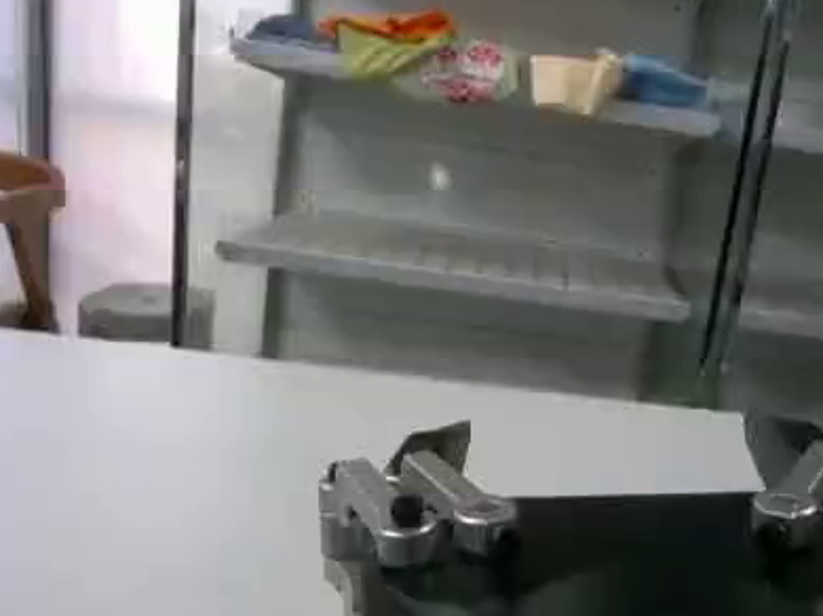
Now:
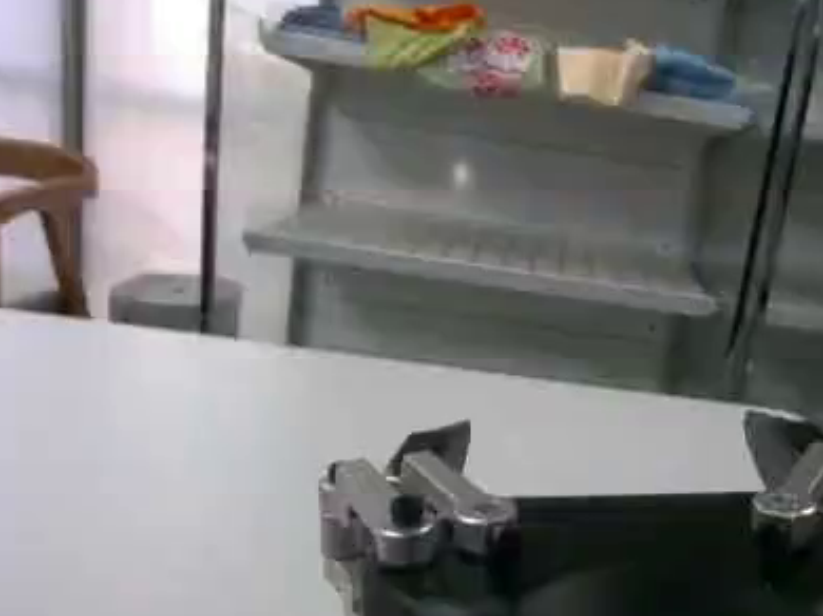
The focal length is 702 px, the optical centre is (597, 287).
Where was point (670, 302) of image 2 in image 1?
[644, 308]
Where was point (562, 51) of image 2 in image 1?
[535, 60]
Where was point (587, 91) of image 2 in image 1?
[560, 100]
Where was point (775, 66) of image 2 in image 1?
[745, 75]
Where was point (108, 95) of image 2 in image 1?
[76, 101]
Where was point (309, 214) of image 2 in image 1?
[283, 222]
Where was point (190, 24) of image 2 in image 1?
[160, 31]
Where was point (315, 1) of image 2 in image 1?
[287, 10]
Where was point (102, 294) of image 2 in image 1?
[70, 306]
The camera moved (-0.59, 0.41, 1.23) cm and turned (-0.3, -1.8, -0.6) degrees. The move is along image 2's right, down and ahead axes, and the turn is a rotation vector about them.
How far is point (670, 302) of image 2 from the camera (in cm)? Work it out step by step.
Same point in image 1: (644, 308)
Lens distortion: small
With the camera's turn undone = (644, 308) rotated by (0.3, 1.8, 0.6) degrees = (666, 305)
Parallax in x = 666 - 670 = -4 px, too small to triangulate
Depth ≈ 136.5 cm
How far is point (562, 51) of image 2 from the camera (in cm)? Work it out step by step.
Same point in image 1: (535, 60)
Lens distortion: small
With the camera's turn undone = (535, 60) rotated by (0.3, 1.8, 0.6) degrees = (559, 56)
Parallax in y = 56 - 51 = 5 px, too small to triangulate
Depth ≈ 126.2 cm
